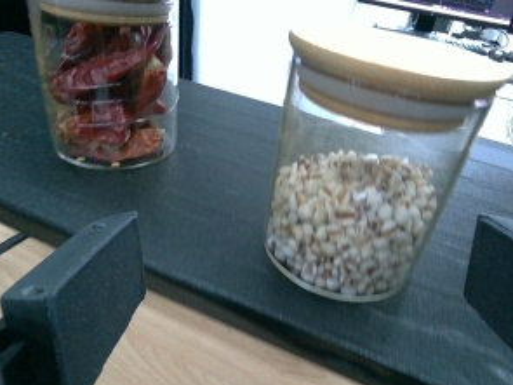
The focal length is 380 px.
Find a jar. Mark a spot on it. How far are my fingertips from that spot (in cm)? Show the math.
Where the fingertips would meet: at (300, 237), depth ≈ 11.2 cm
Jar: at (386, 101), depth ≈ 10.1 cm
Ahead = object depth − fingertip depth = 10.1 − 11.2 = -1.1 cm
Right of the fingertips ≈ 2.2 cm
Down from the fingertips ≈ -3.7 cm
Total distance = √(ahead² + right² + down²) = √((-1.1)² + 2.2² + (-3.7)²) = 4.4 cm
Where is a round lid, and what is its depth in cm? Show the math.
Pixel: (413, 67)
Edge pixels: (290, 39), (498, 86)
Span in pixels = √((498 − 290)² + (86 − 39)²) = 213 px
Actual span ≈ 6.0 cm
Depth = focal length × actual span ÷ span in pixels = 380 × 6.0 ÷ 213 = 10.7 cm
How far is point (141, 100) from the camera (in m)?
0.179
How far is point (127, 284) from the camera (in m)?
0.087
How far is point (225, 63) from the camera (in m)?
1.786
